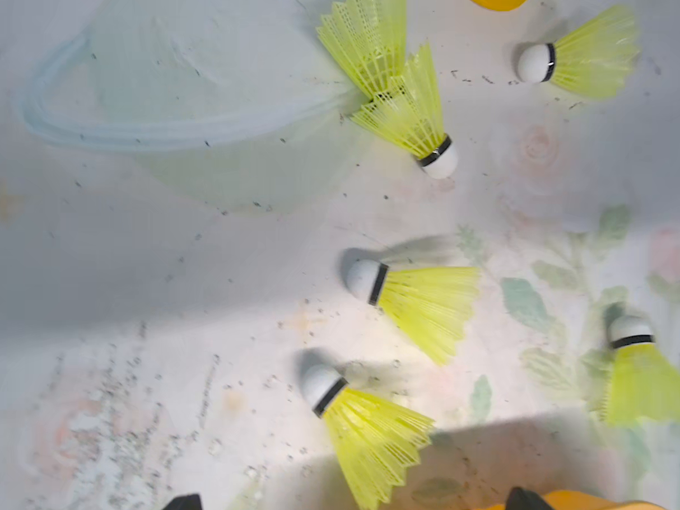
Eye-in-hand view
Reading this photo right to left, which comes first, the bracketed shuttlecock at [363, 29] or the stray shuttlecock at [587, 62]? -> The stray shuttlecock.
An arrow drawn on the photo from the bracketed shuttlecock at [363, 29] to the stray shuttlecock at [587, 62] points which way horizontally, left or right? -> Right.
